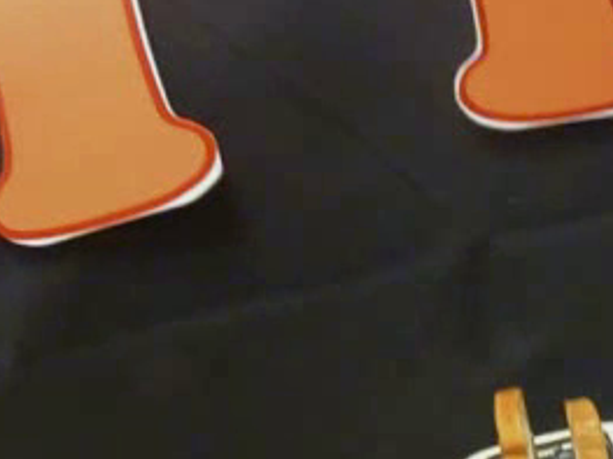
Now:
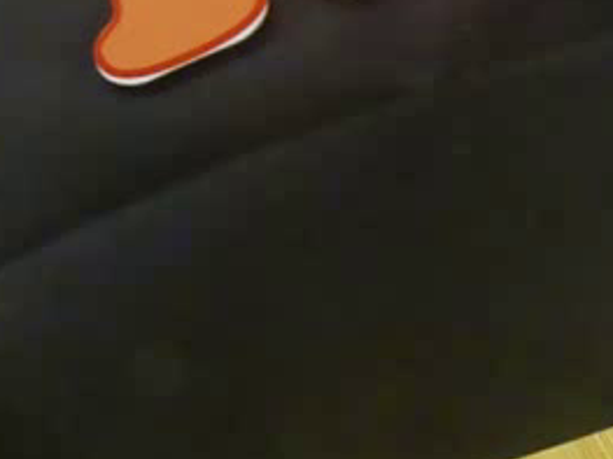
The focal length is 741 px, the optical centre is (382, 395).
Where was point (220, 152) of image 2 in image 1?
out of view
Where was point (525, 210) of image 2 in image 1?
out of view
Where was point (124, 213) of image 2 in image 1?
out of view
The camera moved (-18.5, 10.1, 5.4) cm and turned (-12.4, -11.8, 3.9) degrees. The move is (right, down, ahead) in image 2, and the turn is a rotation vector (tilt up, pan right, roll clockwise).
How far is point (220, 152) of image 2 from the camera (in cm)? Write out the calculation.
Same point in image 1: out of view, so can't triangulate
Depth ≈ 42.9 cm
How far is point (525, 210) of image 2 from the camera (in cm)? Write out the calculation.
Same point in image 1: out of view, so can't triangulate
Depth ≈ 44.9 cm
